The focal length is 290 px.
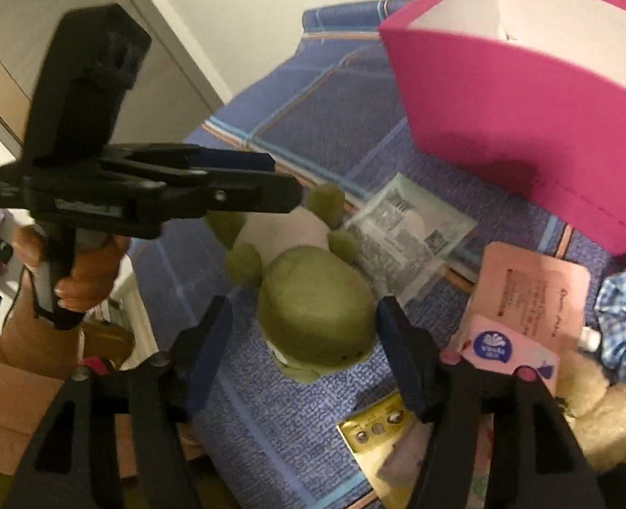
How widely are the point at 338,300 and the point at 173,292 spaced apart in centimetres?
18.0

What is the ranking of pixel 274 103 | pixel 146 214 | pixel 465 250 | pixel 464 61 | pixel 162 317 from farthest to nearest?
pixel 274 103, pixel 162 317, pixel 465 250, pixel 464 61, pixel 146 214

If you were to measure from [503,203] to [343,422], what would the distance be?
159 millimetres

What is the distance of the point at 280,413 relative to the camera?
0.148 m

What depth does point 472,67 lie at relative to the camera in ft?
0.339

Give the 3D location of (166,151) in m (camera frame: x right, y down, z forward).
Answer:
(-0.097, -0.067, 0.163)

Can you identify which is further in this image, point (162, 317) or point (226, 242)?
point (162, 317)

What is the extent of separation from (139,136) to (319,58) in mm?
1113

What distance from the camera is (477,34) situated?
0.612 feet

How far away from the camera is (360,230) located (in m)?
0.178

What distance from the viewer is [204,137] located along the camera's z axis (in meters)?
0.358

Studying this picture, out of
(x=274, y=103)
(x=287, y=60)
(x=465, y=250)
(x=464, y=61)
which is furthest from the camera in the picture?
(x=287, y=60)

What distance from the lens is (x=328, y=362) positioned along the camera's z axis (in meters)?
0.110

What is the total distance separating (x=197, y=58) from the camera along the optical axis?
1027 millimetres

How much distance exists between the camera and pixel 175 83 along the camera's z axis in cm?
104.4

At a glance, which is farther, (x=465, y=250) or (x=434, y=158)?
(x=434, y=158)

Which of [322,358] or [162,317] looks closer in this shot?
[322,358]

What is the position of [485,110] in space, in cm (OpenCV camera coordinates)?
(9.6, -7.6, 12.1)

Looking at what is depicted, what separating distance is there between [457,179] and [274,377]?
17.9 cm

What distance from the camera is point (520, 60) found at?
0.255 ft

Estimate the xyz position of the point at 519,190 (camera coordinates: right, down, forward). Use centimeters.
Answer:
(13.6, -3.8, 14.8)

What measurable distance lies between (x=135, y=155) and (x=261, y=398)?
0.169 metres

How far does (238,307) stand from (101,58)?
18.0 centimetres
